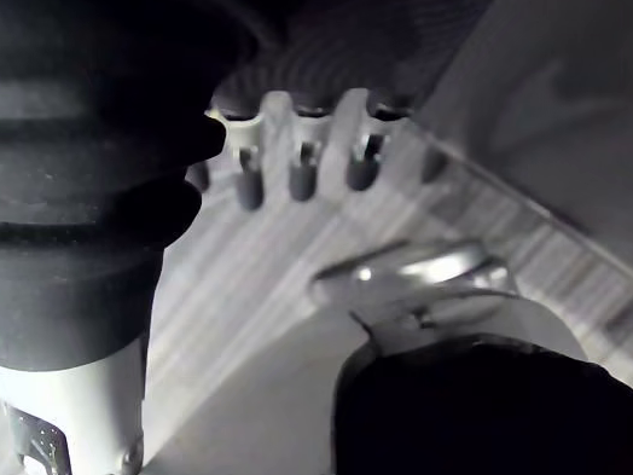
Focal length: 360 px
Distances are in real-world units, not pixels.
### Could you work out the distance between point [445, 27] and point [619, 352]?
Approx. 64.4 cm

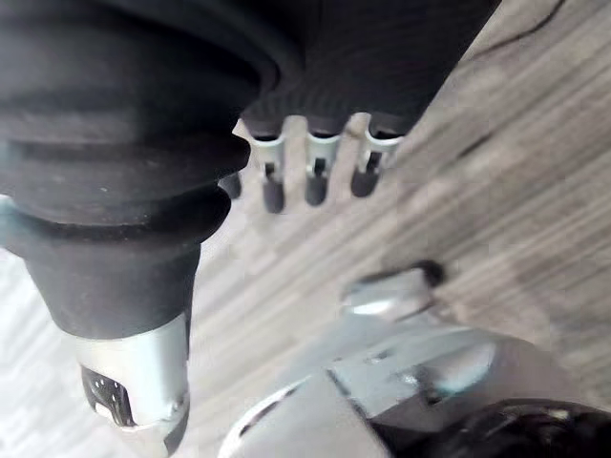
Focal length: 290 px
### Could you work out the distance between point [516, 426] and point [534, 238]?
Approx. 43.2 cm

